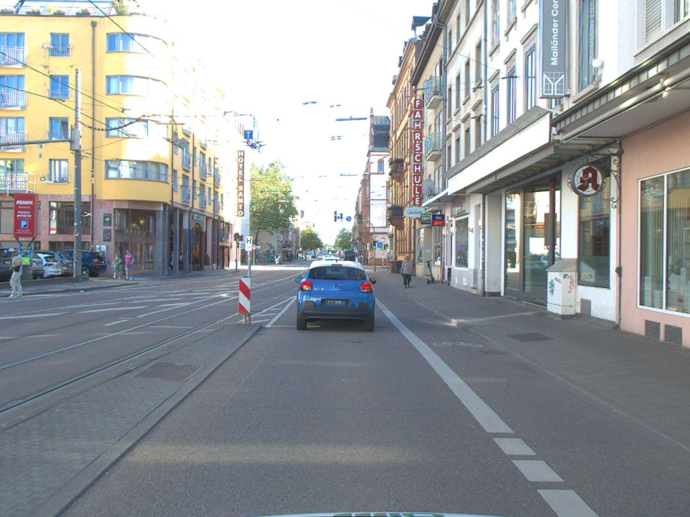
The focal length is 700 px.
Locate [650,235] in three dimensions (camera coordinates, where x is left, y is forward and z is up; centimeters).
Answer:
(-556, 1259, 40)

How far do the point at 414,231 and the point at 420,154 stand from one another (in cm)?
757

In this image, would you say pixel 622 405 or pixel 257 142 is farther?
pixel 257 142

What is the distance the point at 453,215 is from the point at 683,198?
2024 cm

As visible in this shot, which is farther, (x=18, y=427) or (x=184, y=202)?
(x=184, y=202)

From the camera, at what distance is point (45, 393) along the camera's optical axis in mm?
8194

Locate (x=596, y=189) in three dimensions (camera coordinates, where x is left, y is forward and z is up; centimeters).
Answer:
(-486, 1340, 126)

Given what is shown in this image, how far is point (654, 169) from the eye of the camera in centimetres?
1208

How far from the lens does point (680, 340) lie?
1116 cm

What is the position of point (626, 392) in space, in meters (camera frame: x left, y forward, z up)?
(-3.25, 8.00, -1.47)

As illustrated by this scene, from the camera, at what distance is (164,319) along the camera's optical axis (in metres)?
17.6

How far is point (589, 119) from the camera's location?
1171 centimetres

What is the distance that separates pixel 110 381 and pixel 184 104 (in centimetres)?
5060

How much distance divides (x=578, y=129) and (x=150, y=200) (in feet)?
131

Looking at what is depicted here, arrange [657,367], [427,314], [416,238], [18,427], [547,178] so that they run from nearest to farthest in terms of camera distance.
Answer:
[18,427] < [657,367] < [547,178] < [427,314] < [416,238]

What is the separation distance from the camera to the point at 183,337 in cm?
1369

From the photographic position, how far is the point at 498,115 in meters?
24.1

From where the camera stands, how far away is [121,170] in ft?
156

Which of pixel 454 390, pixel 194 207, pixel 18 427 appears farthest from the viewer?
pixel 194 207

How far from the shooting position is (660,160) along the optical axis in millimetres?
11857

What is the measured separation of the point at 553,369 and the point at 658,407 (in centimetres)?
266

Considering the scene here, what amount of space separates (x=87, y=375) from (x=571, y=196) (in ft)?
38.6

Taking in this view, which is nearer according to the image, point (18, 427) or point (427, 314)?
point (18, 427)
